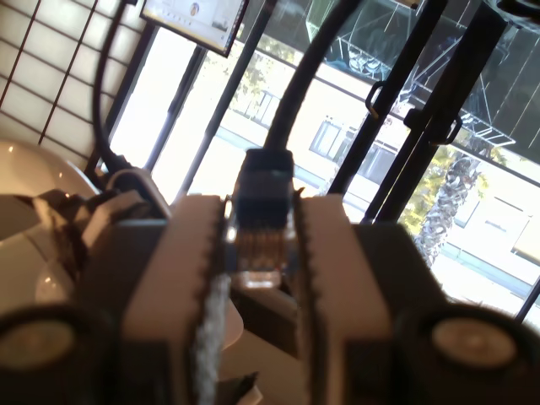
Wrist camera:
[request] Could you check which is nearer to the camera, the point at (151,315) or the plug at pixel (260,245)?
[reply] the point at (151,315)
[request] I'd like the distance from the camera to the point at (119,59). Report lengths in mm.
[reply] 2524 millimeters
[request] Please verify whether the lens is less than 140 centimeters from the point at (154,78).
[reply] no
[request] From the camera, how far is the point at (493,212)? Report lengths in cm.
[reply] 315.2 centimeters
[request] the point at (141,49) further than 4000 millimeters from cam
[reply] no
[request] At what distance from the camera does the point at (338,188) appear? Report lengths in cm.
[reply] 256.9 centimeters
